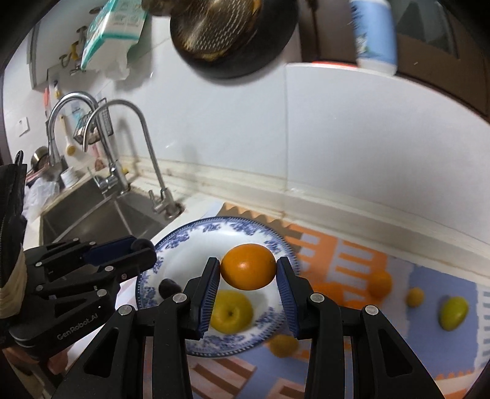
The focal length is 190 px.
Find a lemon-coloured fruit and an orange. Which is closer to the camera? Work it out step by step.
Lemon-coloured fruit: at (232, 315), depth ≈ 15.4 cm
Orange: at (249, 265), depth ≈ 10.5 cm
Depths: 10.5 < 15.4
Closer to the camera: orange
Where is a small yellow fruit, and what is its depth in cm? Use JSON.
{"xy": [283, 345], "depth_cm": 14.3}
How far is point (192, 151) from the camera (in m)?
0.381
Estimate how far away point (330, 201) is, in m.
0.277
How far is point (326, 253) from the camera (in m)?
0.248
